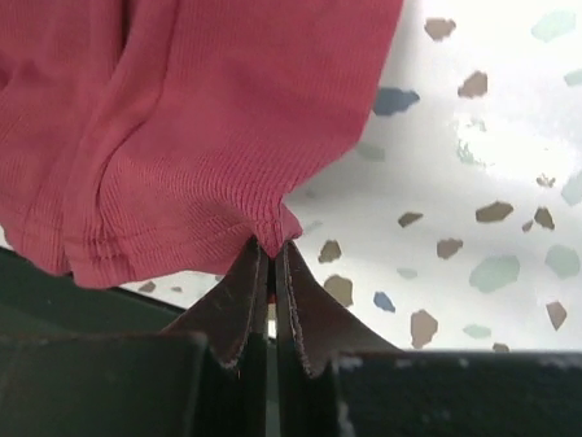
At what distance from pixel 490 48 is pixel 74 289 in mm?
215

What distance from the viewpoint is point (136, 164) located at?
17.2 centimetres

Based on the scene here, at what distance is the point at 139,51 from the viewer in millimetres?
176

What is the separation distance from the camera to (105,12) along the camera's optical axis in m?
0.181

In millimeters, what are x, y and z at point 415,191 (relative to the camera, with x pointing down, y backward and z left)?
(-11, -204, -49)

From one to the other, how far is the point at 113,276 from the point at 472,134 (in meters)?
0.144

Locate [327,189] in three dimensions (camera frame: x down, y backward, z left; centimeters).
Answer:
(-1.2, -21.0, -1.5)

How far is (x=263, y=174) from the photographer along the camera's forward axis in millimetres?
153

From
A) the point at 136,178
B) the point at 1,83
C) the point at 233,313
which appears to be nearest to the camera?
the point at 233,313

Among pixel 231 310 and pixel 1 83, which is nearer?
pixel 231 310

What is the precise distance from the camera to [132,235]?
185mm

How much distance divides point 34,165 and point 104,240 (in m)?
0.045

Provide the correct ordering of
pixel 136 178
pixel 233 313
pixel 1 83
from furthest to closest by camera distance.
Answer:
pixel 1 83
pixel 136 178
pixel 233 313

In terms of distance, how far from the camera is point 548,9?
16.9 centimetres

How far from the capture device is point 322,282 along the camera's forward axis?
0.229m

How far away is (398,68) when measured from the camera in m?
0.184

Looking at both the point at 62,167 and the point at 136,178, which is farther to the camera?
the point at 62,167

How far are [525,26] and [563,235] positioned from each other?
0.270ft

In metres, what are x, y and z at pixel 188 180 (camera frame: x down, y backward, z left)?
(-0.012, -0.155, 0.031)

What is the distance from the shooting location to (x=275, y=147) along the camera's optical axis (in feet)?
0.555

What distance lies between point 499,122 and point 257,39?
94 mm

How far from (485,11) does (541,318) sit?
12.9cm

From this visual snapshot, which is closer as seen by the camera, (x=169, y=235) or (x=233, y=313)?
(x=233, y=313)
